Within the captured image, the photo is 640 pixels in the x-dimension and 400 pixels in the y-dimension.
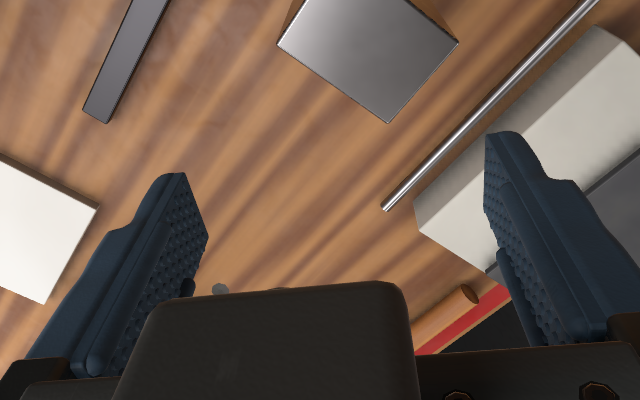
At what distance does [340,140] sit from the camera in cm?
45.6

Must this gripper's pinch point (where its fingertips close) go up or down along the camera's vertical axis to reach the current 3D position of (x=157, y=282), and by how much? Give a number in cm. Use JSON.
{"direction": "down", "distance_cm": 2.6}

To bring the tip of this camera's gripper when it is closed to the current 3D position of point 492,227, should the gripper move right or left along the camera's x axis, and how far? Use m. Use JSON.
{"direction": "right", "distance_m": 0.048}

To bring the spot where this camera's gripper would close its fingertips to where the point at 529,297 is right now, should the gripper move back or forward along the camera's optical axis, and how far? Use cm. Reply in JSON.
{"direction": "back", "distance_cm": 4.2}

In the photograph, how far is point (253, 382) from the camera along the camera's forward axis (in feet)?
0.153

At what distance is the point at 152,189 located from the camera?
0.148 meters

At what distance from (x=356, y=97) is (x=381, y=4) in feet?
0.169

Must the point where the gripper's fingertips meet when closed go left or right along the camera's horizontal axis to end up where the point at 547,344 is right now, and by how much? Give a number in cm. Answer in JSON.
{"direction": "right", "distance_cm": 4.6}

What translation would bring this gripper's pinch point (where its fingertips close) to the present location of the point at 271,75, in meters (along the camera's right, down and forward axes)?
(-0.048, -0.106, 0.264)

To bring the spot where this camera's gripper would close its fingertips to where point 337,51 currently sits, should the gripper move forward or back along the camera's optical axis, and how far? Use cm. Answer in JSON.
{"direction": "forward", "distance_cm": 10.0}

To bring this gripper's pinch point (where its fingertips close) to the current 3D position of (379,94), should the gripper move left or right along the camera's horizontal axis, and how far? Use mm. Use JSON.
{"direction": "right", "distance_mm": 29}

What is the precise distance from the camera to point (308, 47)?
0.845ft

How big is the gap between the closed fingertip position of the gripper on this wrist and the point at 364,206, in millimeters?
343

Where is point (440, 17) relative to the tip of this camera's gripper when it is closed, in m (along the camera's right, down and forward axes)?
(0.067, -0.105, 0.126)

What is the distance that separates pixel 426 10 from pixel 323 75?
6.6cm

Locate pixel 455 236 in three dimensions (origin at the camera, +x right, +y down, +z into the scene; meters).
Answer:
(0.128, 0.035, 0.453)

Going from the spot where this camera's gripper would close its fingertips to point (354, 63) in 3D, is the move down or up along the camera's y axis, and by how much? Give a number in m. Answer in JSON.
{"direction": "up", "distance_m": 0.071}

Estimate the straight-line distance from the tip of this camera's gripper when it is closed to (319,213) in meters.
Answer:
0.348

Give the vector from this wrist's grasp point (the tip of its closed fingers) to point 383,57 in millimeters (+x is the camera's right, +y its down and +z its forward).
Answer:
(29, -74, 101)

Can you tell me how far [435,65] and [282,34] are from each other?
8.5 centimetres
